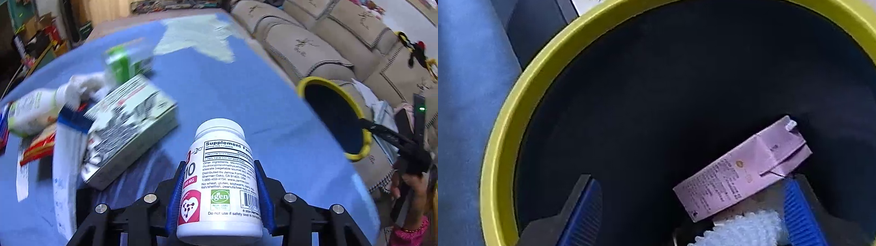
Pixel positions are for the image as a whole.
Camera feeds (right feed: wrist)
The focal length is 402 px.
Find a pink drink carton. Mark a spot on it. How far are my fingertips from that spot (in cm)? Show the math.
Where the fingertips would meet: pixel (695, 196), depth ≈ 12.9 cm
Pink drink carton: pixel (741, 174), depth ≈ 30.1 cm
Forward = object depth - fingertip depth = 30.1 - 12.9 = 17.2 cm
Right of the fingertips ≈ 3.7 cm
Down from the fingertips ≈ 3.2 cm
Distance = sqrt(forward^2 + right^2 + down^2) = sqrt(17.2^2 + 3.7^2 + 3.2^2) = 17.9 cm
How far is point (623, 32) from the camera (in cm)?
26.2
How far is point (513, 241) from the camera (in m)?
0.175
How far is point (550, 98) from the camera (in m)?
0.243
